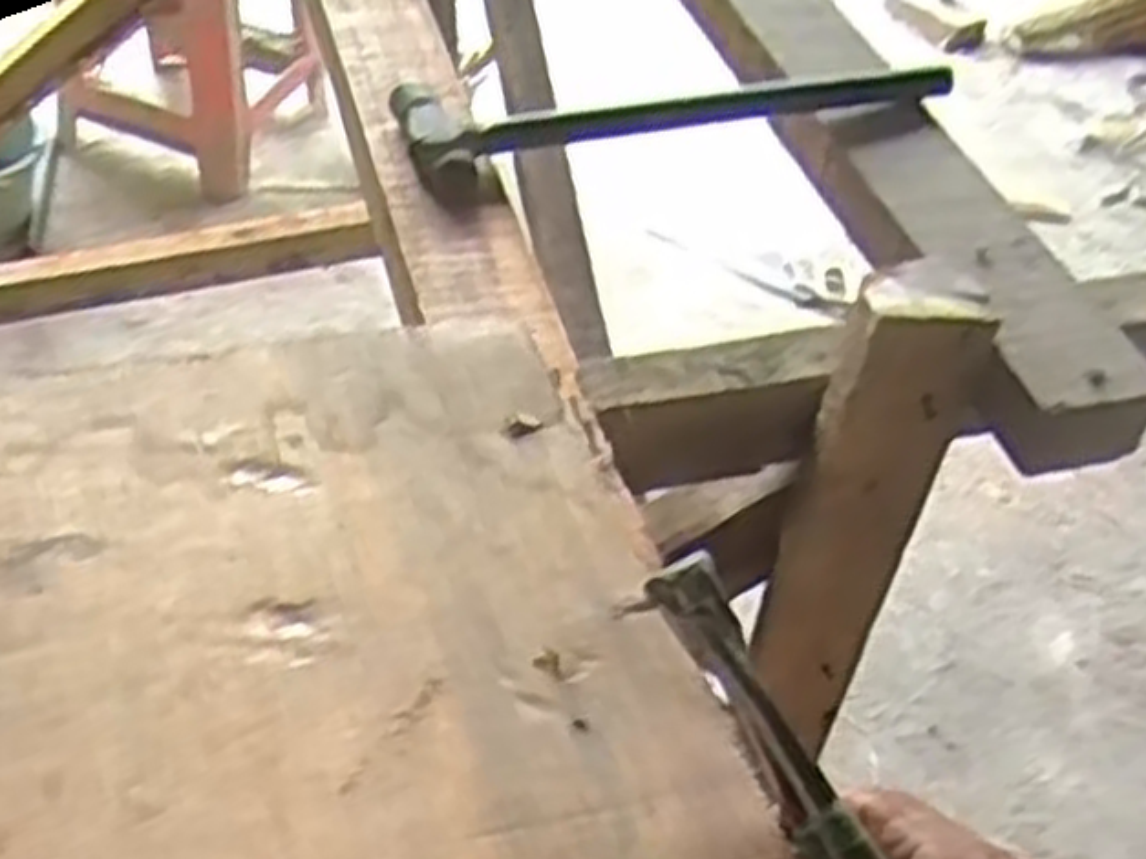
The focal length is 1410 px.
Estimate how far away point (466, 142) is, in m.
0.799
